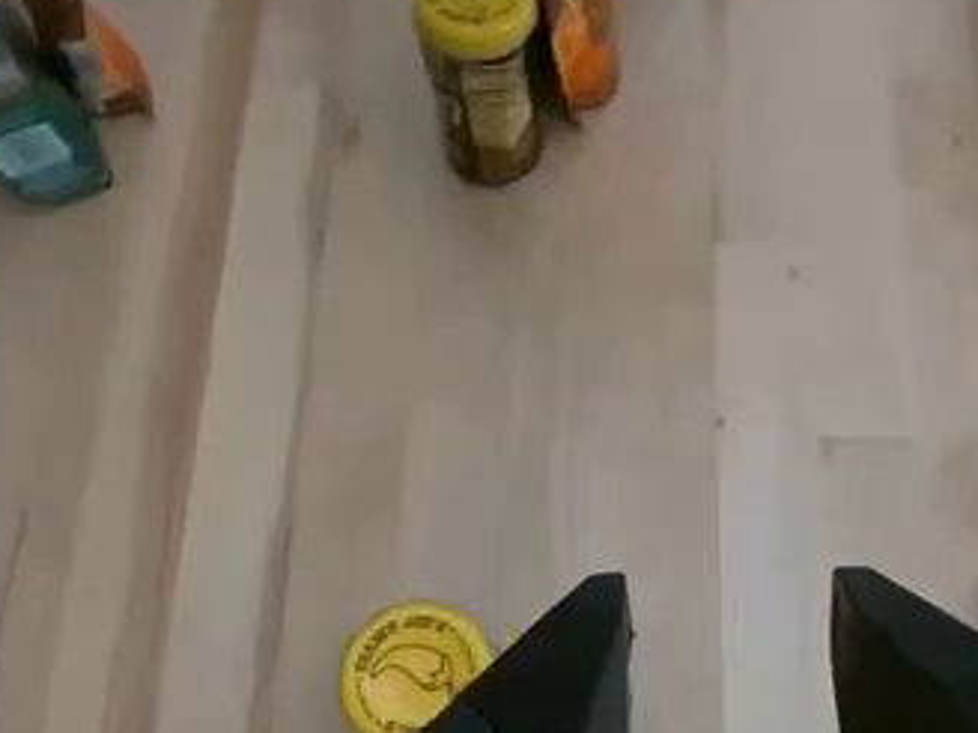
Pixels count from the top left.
**Question:** Tell me the distance from the camera to the yellow-lidded jar. In millimetres, please.
**Answer:** 301

**Question:** sideways offset the yellow-lidded jar vs gripper
In millimetres, please. Use signs: + is left.
**Answer:** 78

